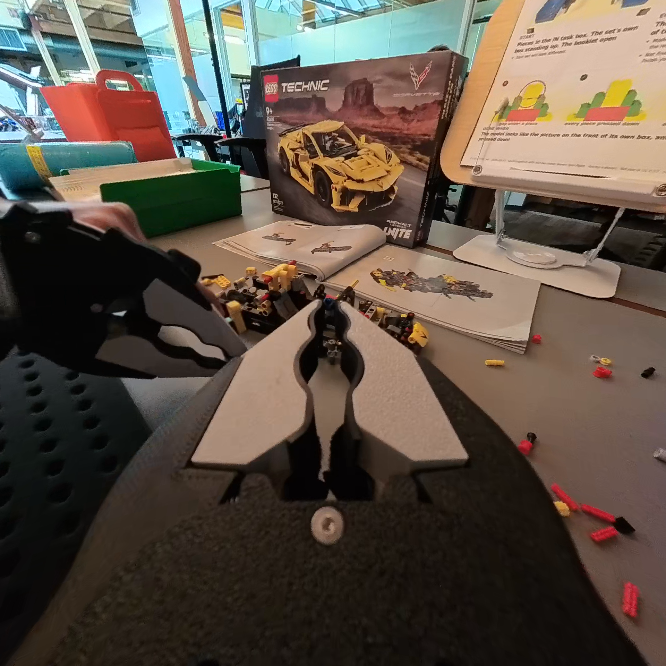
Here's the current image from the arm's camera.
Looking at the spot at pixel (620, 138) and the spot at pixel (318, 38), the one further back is the spot at pixel (318, 38).
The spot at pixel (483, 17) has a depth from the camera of 2997 millimeters.
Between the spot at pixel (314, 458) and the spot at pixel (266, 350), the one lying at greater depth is the spot at pixel (314, 458).
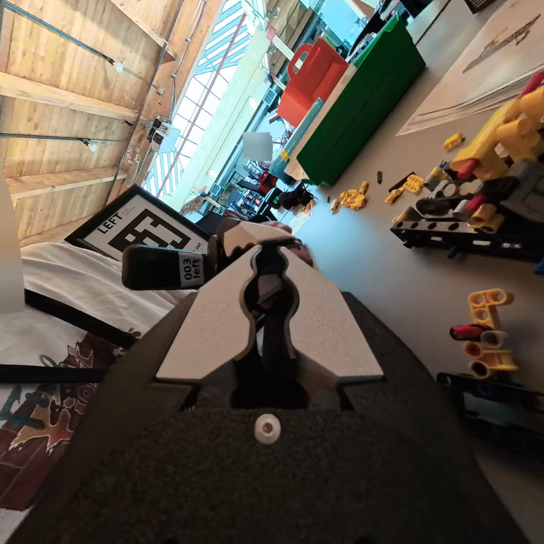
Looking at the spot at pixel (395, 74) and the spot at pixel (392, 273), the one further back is the spot at pixel (395, 74).
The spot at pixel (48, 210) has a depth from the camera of 3806 millimeters.
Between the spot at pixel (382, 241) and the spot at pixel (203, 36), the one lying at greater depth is the spot at pixel (203, 36).
